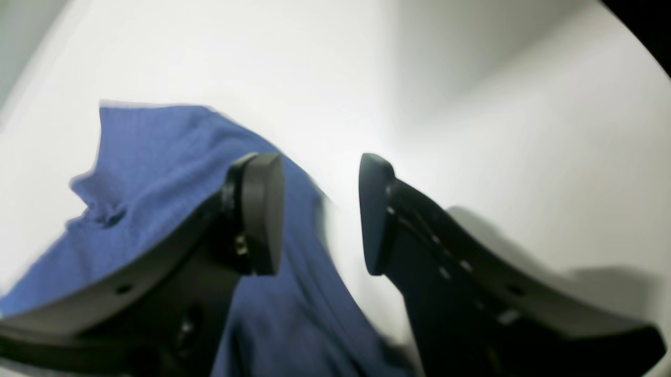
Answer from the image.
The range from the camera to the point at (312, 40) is 276 millimeters.
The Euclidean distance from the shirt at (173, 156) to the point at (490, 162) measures 318 millimeters.
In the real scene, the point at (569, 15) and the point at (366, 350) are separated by 270 millimeters, point to point.
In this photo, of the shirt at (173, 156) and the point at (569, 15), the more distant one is the shirt at (173, 156).
